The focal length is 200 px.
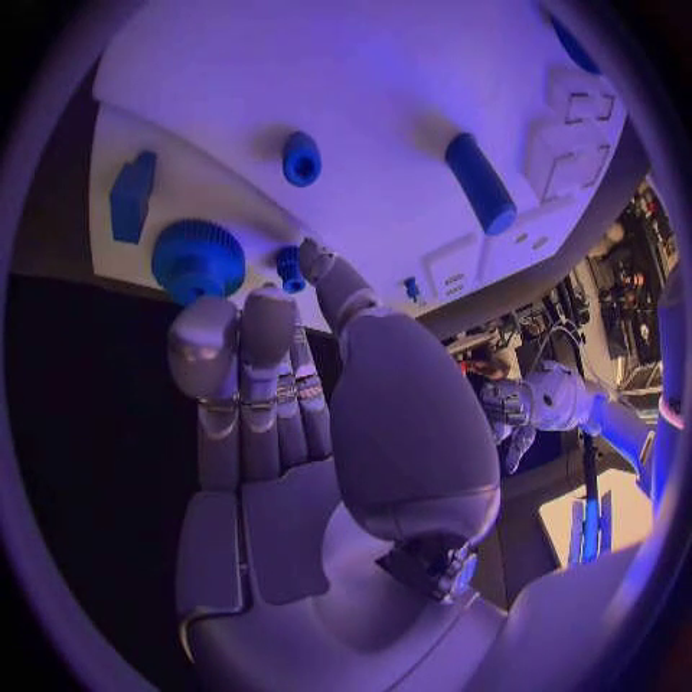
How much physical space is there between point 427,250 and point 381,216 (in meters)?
0.072

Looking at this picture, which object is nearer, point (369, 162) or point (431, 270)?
point (369, 162)

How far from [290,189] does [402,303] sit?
0.682 ft

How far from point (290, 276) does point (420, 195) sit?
0.085m

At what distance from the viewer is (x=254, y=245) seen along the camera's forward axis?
10.8 centimetres

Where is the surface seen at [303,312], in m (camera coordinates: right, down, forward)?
(-0.039, -0.028, 0.201)

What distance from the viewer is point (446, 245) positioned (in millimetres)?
148

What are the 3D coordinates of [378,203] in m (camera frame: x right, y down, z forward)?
(0.020, -0.060, 0.092)

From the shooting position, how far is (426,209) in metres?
0.098

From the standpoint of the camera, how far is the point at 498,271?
206mm

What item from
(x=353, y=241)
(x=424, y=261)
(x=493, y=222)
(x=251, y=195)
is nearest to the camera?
(x=493, y=222)

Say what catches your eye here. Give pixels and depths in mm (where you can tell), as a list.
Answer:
- blue gear (196, 258): 83 mm
- small peg (294, 268)

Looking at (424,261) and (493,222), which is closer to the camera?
(493,222)

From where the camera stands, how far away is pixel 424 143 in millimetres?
60

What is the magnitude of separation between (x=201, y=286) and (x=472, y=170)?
5.53 inches

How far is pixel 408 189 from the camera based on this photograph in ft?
0.272

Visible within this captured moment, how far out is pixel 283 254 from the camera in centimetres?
11.8

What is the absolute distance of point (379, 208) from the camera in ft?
0.313
